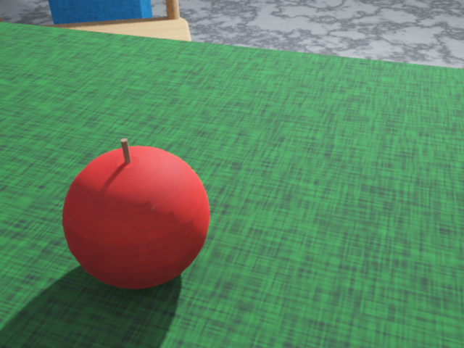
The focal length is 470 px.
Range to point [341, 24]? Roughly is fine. about 93 inches
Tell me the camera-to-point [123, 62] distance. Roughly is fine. about 16 inches
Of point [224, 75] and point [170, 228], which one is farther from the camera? point [224, 75]
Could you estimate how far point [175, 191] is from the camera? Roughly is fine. about 7 inches
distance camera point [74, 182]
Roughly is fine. about 8 inches
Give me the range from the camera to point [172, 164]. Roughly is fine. about 8 inches
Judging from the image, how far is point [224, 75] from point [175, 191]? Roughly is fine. about 9 inches
